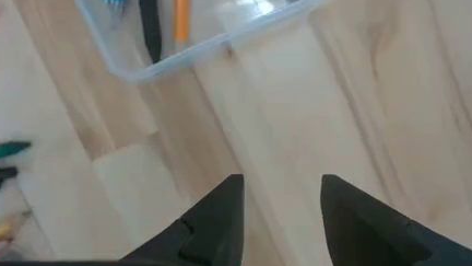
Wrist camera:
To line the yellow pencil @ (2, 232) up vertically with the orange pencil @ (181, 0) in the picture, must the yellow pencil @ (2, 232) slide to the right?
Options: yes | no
yes
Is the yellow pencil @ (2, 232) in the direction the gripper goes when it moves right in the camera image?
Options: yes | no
no
